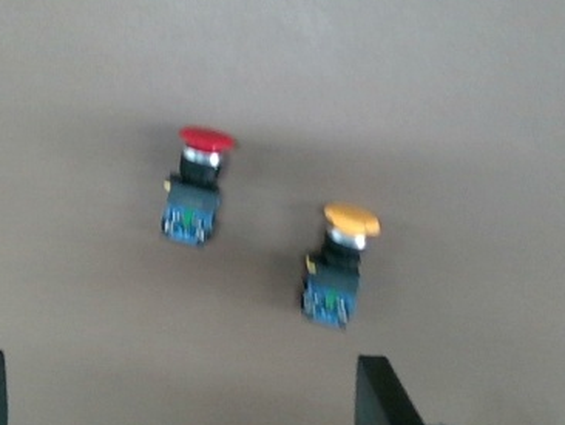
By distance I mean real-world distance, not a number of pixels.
Estimate the distance that separates the point at [135, 246] and the point at [227, 309].
8.5 cm.

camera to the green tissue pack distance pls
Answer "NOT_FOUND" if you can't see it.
NOT_FOUND

Looking at this photo, what's the depth of the red button? Answer "NOT_FOUND" if you can't see it.
41.5 cm.

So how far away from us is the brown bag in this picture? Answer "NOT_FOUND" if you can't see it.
NOT_FOUND

Judge whether the point at [252, 317] lies more than 80 cm away from the camera. Return a boolean.
False

